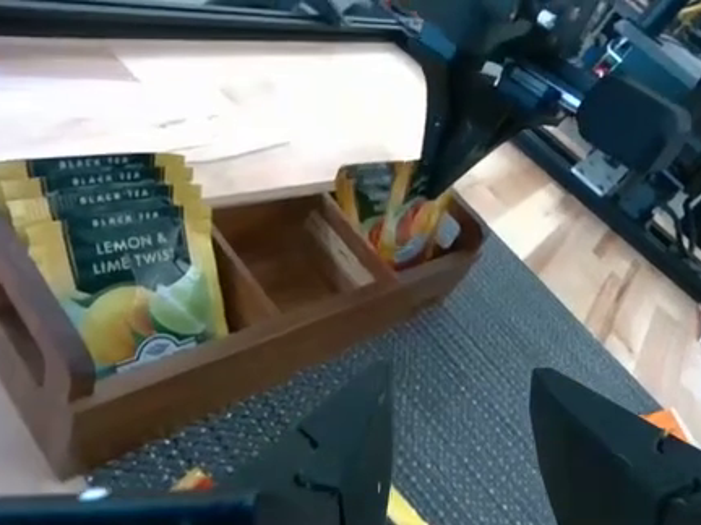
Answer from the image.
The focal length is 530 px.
forward distance from the fingertips along the tool axis to the tray at <249, 350> (cm) ... 9.2
the tray at <249, 350> lateral displacement from the fingertips (cm; count left as positive) ... +7.9
